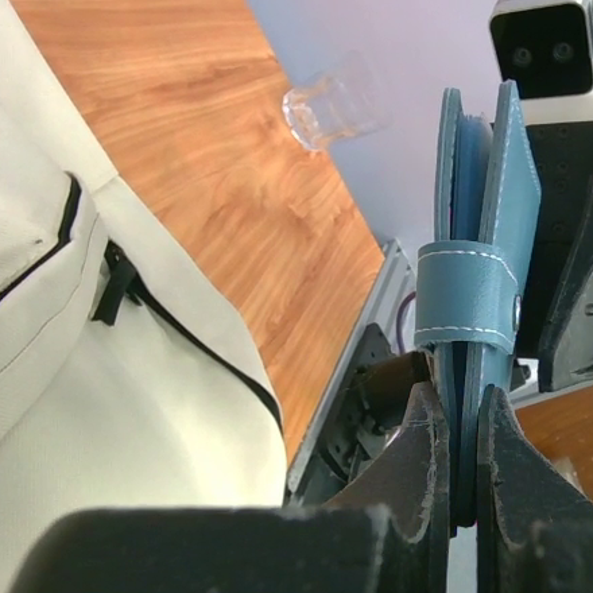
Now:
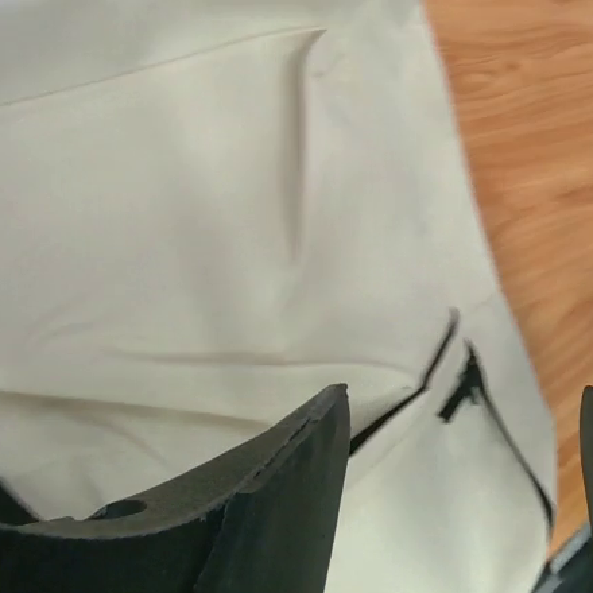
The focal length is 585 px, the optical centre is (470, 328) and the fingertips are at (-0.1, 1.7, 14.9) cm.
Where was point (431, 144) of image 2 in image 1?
out of view
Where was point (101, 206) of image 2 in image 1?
out of view
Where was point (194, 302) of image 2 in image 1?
out of view
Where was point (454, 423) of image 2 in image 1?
[119, 326]
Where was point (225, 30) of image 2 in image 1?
out of view
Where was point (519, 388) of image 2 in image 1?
[187, 282]
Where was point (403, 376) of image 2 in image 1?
[30, 226]
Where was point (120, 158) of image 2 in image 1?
out of view
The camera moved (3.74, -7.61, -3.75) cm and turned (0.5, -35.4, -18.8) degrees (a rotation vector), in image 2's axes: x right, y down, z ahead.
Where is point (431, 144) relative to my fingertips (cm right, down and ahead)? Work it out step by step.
In image 1: out of view, so can't triangulate
Estimated depth ≈ 32.1 cm
Right of the camera = (x − centre x) × depth ÷ focal length = (431 − 470) × 32.1 ÷ 585 = -2.1 cm
Down from the camera = (y − centre y) × depth ÷ focal length = (144 − 328) × 32.1 ÷ 585 = -10.1 cm
From the fingertips = (right, down, depth) − fingertips = (-2.1, -10.1, 32.1) − (-0.1, 1.7, 14.9) = (-2.0, -11.8, 17.2) cm
Between the fingers? no
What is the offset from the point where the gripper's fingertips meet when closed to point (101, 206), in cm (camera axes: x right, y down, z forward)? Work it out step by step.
In image 1: out of view, so can't triangulate
Estimated depth ≈ 17.9 cm
Right of the camera = (x − centre x) × depth ÷ focal length = (101 − 470) × 17.9 ÷ 585 = -11.3 cm
Down from the camera = (y − centre y) × depth ÷ focal length = (206 − 328) × 17.9 ÷ 585 = -3.7 cm
From the fingertips = (right, down, depth) − fingertips = (-11.3, -3.7, 17.9) − (-0.1, 1.7, 14.9) = (-11.2, -5.4, 3.0) cm
Between the fingers? no
